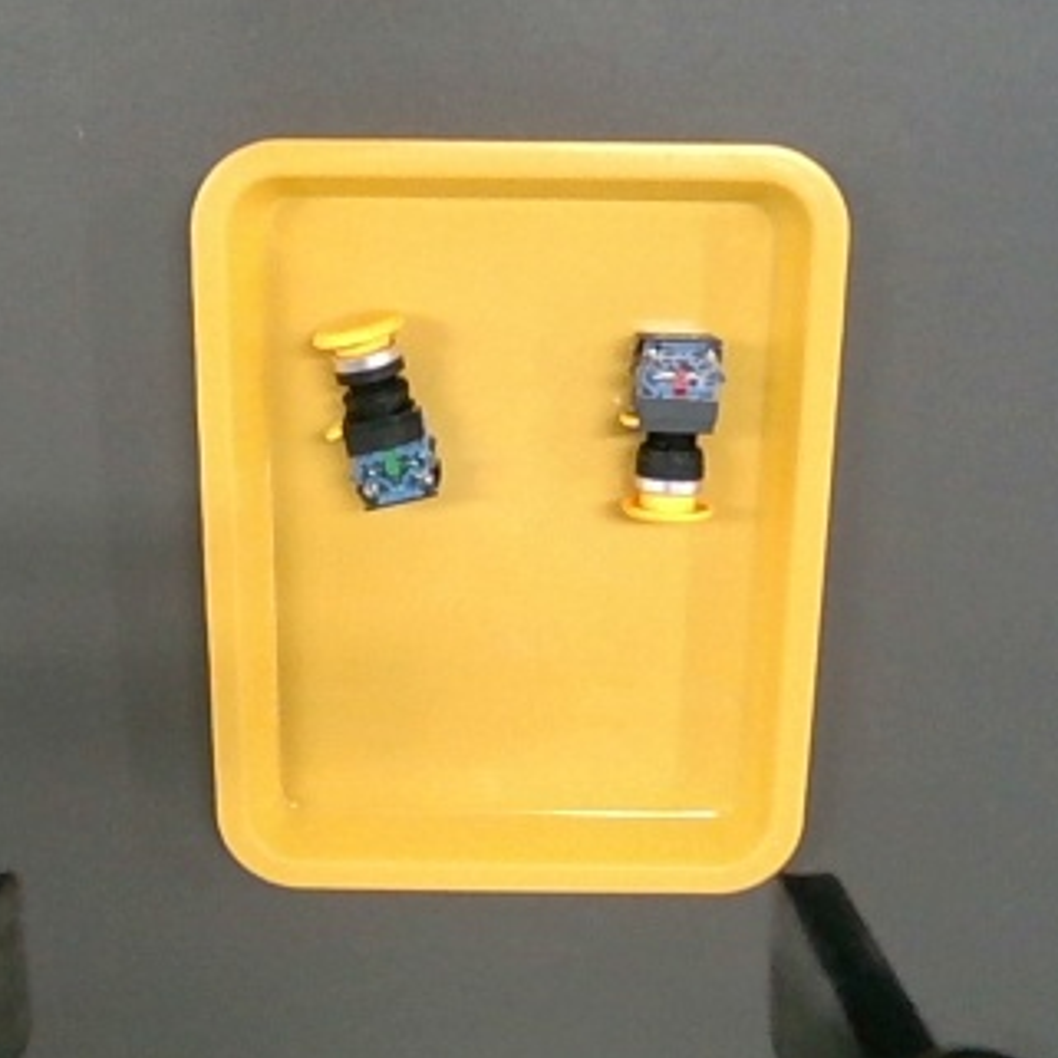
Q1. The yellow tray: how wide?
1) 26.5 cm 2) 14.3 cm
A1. 1

